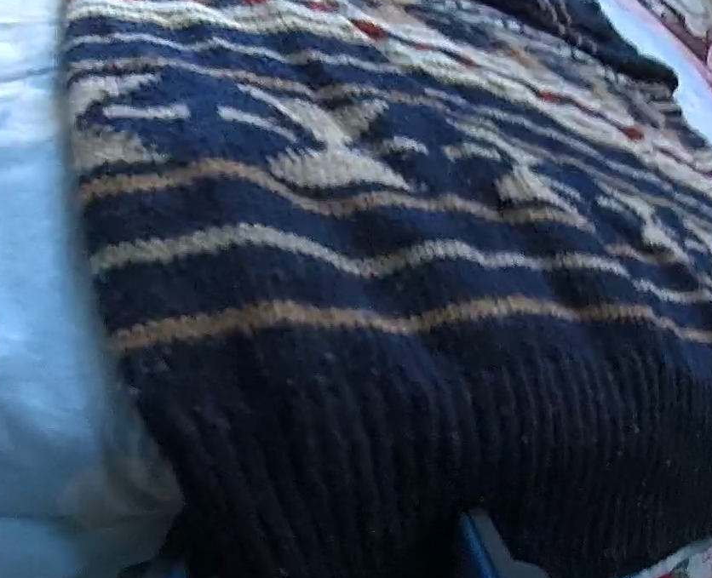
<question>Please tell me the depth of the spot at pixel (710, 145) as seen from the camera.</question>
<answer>35.2 centimetres.</answer>
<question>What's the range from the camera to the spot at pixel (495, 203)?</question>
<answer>15.3 centimetres.</answer>
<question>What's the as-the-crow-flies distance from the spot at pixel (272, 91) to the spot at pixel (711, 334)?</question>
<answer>17.6 centimetres.</answer>
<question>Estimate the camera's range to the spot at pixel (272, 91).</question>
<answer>14.2 centimetres.</answer>
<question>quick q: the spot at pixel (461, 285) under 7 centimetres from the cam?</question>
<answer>No.</answer>
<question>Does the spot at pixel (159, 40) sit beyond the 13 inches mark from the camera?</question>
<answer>No.</answer>
